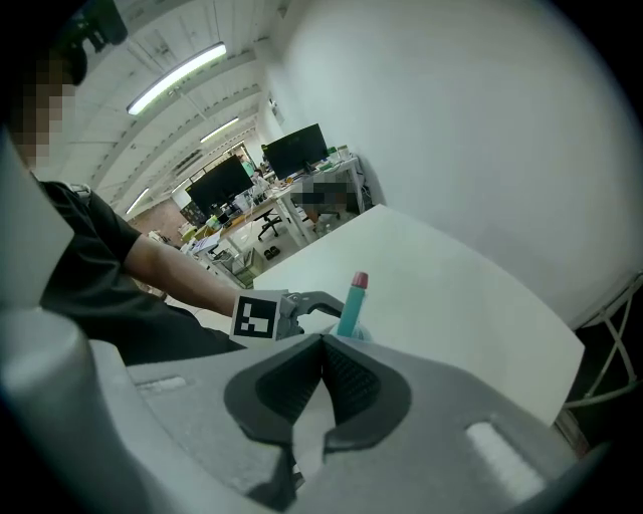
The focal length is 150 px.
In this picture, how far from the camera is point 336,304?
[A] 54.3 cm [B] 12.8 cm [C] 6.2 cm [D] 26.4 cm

D

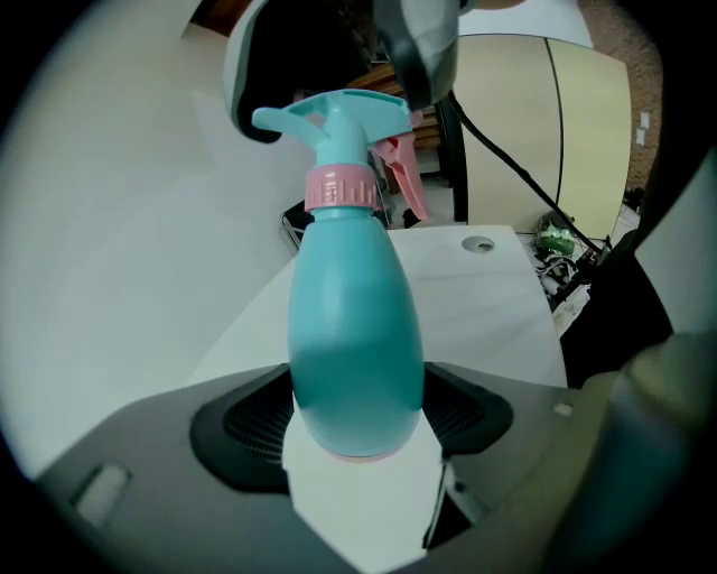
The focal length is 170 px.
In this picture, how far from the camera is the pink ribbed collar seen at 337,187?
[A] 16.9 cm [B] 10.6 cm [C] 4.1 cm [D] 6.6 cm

D

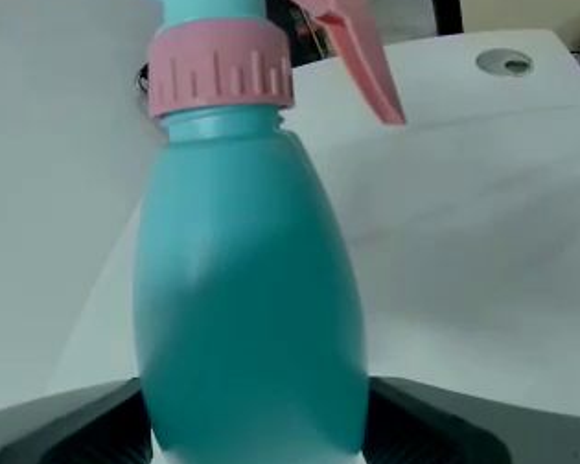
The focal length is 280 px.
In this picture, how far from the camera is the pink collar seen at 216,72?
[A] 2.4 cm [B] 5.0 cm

B

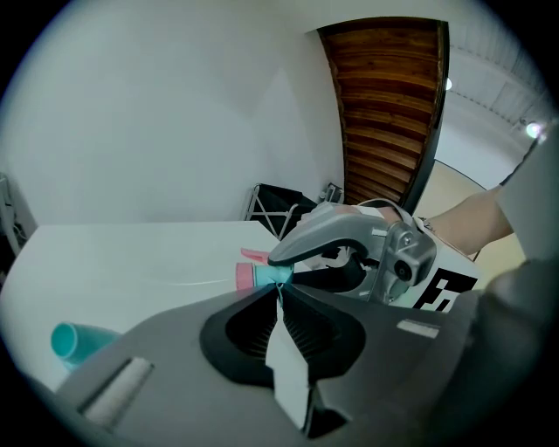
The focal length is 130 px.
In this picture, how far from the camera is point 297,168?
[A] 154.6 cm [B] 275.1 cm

A

